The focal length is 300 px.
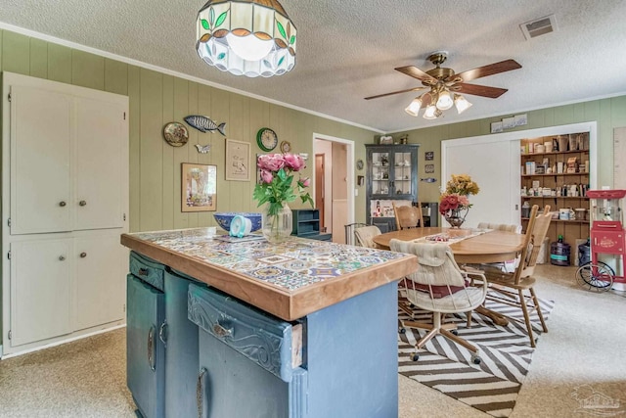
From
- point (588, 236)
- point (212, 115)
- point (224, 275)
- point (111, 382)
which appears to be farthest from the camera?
point (588, 236)

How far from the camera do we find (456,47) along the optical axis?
2.62 m

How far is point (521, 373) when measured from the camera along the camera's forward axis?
1.90m

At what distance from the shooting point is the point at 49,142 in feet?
7.73

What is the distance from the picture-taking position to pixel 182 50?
265 centimetres

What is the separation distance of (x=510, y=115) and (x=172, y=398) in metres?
5.52

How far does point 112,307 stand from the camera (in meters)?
2.68

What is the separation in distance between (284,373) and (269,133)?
3643mm

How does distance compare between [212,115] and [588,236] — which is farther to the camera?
[588,236]

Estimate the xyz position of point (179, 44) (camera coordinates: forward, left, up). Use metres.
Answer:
(2.55, 1.14, 1.40)

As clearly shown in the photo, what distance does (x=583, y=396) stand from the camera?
1672 mm

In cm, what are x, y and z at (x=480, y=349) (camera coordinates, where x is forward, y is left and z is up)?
(221, -124, -104)

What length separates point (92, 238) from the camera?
2586mm

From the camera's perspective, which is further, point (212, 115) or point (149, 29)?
point (212, 115)

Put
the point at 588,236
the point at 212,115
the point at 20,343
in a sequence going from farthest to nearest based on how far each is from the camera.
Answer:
the point at 588,236 → the point at 212,115 → the point at 20,343

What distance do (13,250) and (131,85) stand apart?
66.0 inches

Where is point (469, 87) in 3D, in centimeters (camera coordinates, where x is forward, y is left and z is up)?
(277, -144, 112)

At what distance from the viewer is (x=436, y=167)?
5504mm

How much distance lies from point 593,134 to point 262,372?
533 centimetres

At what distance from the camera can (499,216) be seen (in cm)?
497

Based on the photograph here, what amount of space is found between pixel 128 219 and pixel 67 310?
2.83ft

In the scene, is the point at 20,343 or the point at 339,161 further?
the point at 339,161

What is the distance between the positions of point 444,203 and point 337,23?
6.40ft
